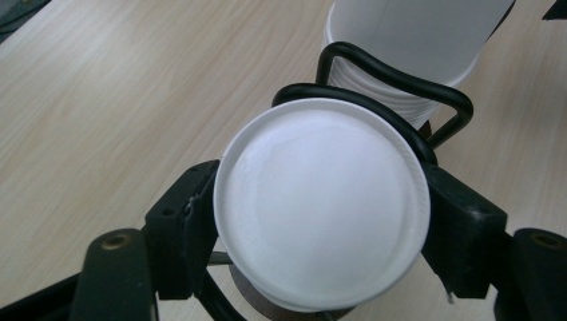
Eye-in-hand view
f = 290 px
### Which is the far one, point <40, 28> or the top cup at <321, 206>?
Point <40, 28>.

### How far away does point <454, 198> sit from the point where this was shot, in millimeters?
Approx. 71 mm.

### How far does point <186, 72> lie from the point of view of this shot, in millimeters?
Approx. 270 mm.

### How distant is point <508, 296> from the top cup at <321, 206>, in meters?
Approx. 0.044 m.

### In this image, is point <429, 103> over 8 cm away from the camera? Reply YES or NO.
YES.

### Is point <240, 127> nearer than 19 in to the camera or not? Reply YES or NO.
YES.

